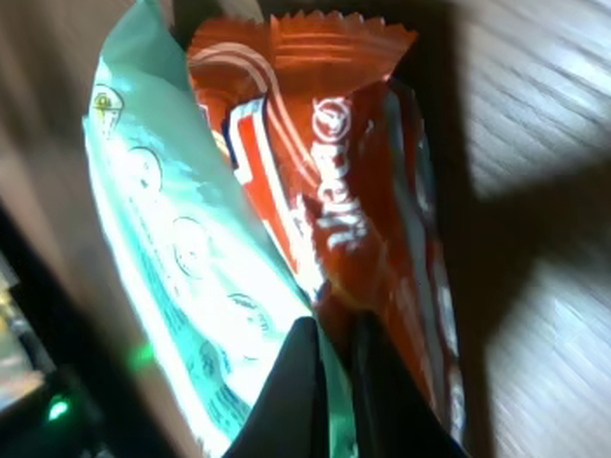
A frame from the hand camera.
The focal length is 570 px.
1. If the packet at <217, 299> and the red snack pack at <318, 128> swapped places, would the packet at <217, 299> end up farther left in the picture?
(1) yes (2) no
2
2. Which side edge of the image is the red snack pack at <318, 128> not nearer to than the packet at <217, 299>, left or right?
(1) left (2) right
1
